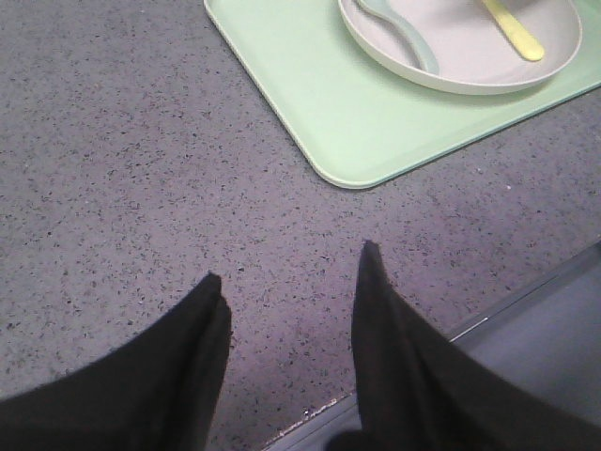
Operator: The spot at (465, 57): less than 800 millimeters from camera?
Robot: Yep
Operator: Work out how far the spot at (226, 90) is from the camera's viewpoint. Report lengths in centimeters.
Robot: Around 38.8 centimeters
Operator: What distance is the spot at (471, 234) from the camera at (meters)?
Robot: Around 0.328 meters
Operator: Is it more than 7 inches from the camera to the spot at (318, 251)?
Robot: Yep
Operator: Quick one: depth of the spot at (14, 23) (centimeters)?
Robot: Around 41.6 centimeters
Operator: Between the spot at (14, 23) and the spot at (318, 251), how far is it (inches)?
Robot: Around 13.7 inches
